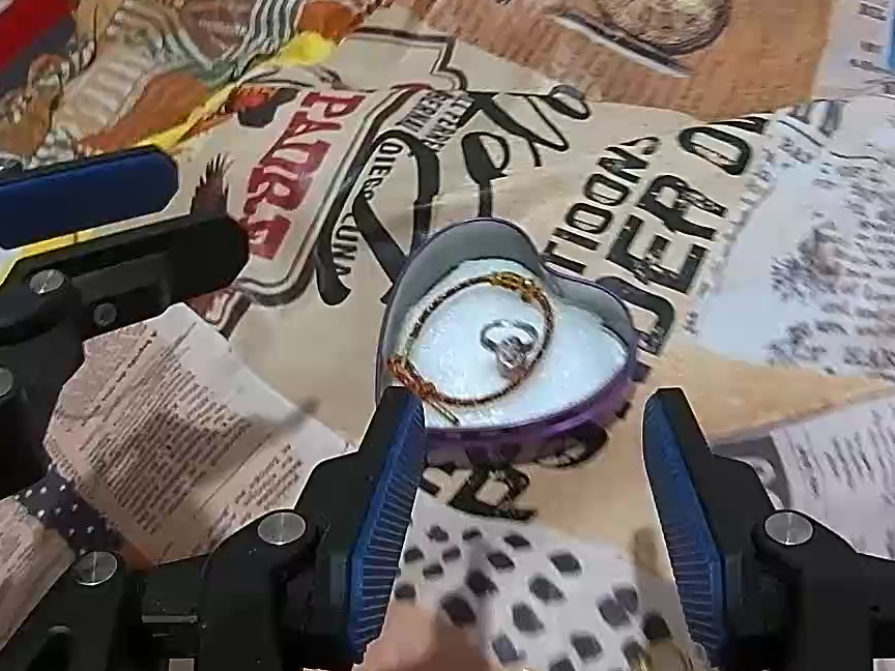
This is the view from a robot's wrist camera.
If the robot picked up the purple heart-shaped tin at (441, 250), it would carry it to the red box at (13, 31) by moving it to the left in the frame.
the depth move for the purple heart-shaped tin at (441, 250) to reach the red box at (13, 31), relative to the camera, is farther
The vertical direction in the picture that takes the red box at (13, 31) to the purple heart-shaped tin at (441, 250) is down.
